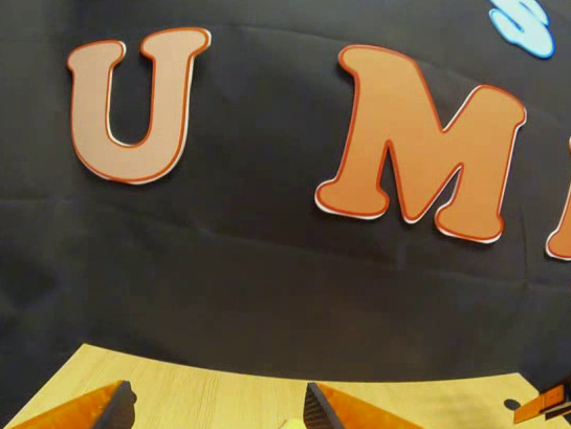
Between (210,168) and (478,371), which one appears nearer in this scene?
(210,168)

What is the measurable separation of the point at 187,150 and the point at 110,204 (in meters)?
0.185

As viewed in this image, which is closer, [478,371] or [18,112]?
[18,112]

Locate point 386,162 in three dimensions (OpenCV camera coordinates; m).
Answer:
(0.167, -0.098, 0.529)

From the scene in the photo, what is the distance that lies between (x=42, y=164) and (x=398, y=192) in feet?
2.141

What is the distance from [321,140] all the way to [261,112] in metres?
0.108

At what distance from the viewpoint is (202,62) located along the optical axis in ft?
1.655

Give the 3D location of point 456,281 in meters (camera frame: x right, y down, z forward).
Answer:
(0.330, 0.132, 0.567)

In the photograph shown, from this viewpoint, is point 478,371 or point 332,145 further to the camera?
point 478,371

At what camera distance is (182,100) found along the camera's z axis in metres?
0.517

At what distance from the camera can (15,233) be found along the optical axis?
509mm

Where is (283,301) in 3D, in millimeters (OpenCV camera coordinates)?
(-1, 180, 595)

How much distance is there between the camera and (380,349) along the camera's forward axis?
0.621 meters

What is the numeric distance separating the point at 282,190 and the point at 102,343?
1.752 feet

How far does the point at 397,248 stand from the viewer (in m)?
0.564

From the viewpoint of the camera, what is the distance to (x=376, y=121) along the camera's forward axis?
1.681 feet

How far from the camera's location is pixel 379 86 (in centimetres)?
49.5

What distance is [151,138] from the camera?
53.1cm

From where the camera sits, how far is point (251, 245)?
1.877 ft

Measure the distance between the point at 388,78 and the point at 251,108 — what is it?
0.233 m

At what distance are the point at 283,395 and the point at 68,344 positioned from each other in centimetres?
48.7
